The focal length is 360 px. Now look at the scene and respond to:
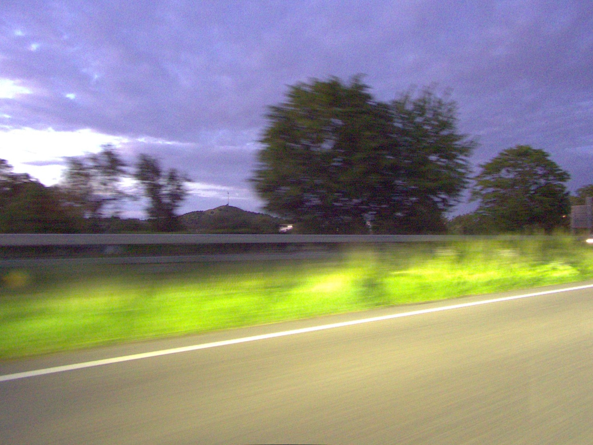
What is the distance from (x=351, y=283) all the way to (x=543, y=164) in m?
38.2

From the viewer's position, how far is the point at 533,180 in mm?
42344

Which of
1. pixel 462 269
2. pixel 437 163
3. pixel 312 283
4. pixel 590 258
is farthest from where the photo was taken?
pixel 437 163

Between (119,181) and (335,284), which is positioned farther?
(119,181)

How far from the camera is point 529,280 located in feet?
30.6

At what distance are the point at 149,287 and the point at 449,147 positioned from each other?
917 inches

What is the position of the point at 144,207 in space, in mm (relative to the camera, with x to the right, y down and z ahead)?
(-14568, -1329, 34650)

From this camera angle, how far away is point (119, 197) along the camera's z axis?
29673 mm

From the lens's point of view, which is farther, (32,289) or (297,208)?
(297,208)

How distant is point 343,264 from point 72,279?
16.5ft

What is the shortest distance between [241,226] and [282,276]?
1079 inches

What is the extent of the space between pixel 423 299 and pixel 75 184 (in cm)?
2937

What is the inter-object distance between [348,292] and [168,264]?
126 inches

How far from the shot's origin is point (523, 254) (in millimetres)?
10327

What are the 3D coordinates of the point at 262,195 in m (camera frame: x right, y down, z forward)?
(-2.10, -1.56, 22.19)

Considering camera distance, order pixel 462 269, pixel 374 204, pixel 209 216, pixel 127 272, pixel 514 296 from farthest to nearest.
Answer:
pixel 209 216, pixel 374 204, pixel 462 269, pixel 514 296, pixel 127 272

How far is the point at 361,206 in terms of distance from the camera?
27084 mm

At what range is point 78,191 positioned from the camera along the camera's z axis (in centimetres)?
2797

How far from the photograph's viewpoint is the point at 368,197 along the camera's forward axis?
84.0 feet

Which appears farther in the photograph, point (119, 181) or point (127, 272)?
point (119, 181)

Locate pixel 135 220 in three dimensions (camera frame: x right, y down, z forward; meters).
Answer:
(-18.34, -0.19, 41.12)

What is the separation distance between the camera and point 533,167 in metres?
36.2

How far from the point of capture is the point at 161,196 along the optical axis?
36010 mm
